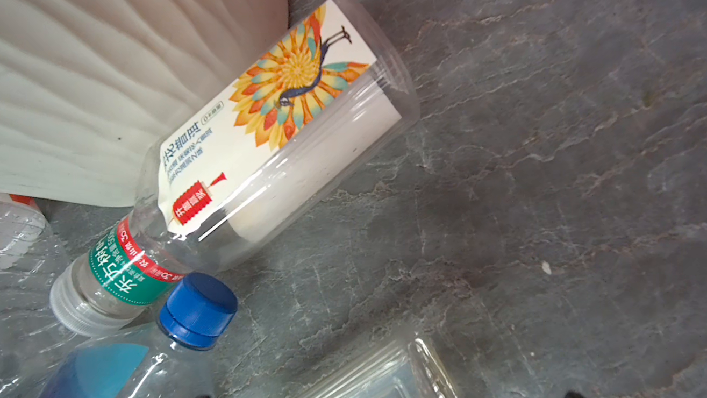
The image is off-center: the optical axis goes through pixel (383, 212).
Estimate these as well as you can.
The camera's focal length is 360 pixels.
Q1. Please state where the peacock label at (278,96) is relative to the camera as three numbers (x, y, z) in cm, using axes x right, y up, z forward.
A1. -4.4, 4.5, 15.3

